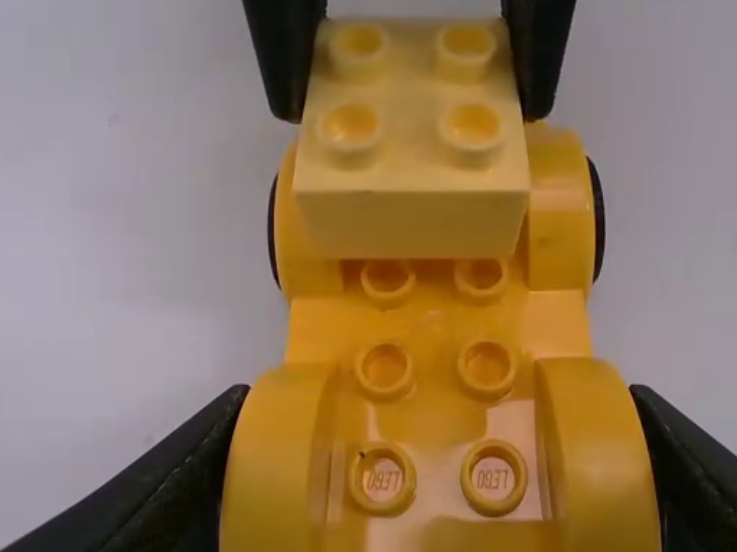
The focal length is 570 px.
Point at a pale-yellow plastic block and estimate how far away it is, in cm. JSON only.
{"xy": [411, 166], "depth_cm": 7.8}
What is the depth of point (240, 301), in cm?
12.1
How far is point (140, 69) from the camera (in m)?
0.166
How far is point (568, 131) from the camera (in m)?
0.109
